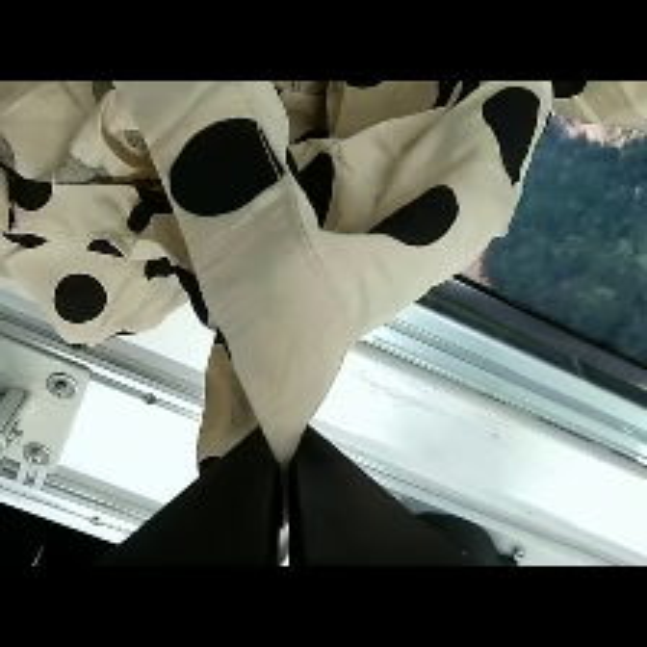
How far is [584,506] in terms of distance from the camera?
0.476 meters

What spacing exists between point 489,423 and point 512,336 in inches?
2.59

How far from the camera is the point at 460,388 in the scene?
0.432 meters

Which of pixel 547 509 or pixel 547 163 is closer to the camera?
pixel 547 163

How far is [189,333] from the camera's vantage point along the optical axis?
16.66 inches

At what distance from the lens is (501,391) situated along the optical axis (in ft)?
1.420

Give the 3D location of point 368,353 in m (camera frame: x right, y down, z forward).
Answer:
(0.056, -0.003, 0.423)

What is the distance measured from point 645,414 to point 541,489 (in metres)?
0.086

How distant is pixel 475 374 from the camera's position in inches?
16.82

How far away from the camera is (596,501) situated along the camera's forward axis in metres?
0.472

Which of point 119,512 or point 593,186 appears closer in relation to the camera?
point 593,186

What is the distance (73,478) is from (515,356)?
33.2 centimetres

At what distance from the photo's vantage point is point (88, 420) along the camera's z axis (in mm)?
470

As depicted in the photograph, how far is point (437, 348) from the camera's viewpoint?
419mm

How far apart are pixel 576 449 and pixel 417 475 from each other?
108 mm

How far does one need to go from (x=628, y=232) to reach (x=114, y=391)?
33.0cm

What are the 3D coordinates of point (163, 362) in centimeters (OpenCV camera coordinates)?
(-7.8, 0.3, 43.8)

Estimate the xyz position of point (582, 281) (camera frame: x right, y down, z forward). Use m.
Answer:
(0.175, -0.045, 0.386)

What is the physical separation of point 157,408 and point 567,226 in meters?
0.281

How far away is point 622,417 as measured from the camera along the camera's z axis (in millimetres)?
436
